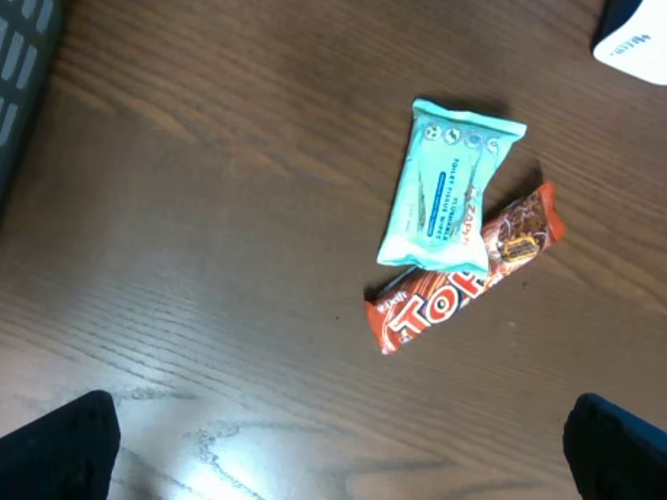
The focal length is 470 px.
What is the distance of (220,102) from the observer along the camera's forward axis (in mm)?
352

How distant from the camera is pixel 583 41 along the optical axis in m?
0.40

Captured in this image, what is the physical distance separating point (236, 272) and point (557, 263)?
27.4cm

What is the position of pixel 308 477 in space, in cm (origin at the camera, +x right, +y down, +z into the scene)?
(-2.0, 18.5, 38.3)

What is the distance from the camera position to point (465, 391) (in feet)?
1.32

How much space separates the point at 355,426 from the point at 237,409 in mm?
97

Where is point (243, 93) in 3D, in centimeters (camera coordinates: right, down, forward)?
(-6.7, -11.7, 35.4)

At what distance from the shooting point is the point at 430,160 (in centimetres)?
34.9

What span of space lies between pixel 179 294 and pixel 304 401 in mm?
130

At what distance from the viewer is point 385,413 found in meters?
0.39

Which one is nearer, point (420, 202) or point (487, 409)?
point (420, 202)

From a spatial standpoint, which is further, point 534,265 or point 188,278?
point 534,265

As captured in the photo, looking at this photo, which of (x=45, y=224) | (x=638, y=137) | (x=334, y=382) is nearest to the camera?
(x=45, y=224)

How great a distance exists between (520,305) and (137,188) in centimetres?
32.5

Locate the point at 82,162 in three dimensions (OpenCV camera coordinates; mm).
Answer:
(-180, -63, 338)

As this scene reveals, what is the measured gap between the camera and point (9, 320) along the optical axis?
0.34 metres

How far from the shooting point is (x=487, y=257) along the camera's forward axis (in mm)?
364

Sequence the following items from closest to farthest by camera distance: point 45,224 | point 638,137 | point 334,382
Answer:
point 45,224 → point 334,382 → point 638,137

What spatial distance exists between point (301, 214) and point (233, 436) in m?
0.18

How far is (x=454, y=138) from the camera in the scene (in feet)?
1.15

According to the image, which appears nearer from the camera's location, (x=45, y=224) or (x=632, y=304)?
(x=45, y=224)

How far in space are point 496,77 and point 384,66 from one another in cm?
9.6

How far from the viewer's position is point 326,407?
38.1 centimetres
